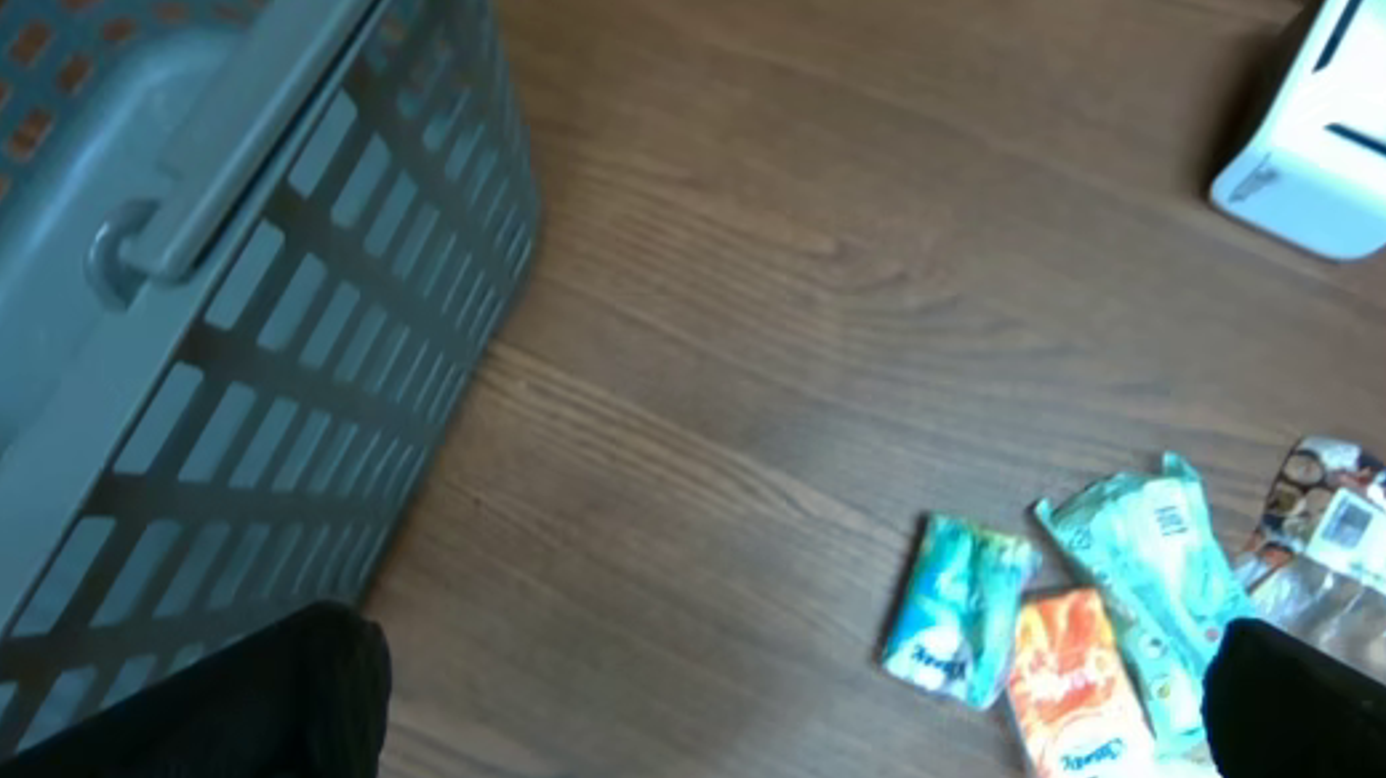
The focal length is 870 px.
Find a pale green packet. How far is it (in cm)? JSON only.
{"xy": [1134, 531], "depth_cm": 40.3}
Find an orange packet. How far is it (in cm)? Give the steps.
Position in the image: (1067, 686)
Edge pixels: (1011, 708), (1123, 667)
Size in the image = √((1123 - 1011)² + (708 - 667)²) = 119 px
Actual size ≈ 5.3 cm
Depth = focal length · actual size / size in the image = 870 · 5.3 / 119 = 38.7 cm
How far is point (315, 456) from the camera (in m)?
0.272
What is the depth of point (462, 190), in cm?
30.0
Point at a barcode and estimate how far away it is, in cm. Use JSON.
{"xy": [1347, 526], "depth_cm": 40.3}
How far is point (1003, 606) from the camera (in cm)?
38.3
